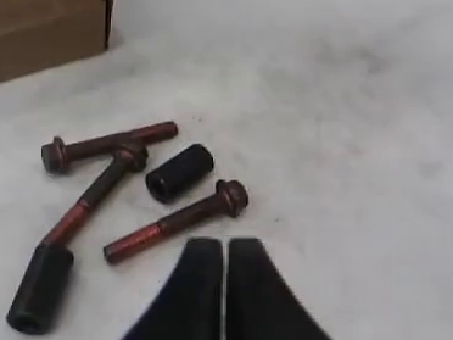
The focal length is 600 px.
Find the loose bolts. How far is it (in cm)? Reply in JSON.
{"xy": [174, 219], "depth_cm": 28.2}
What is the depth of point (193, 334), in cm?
8.1
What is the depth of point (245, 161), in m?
0.330
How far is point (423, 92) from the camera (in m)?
0.398
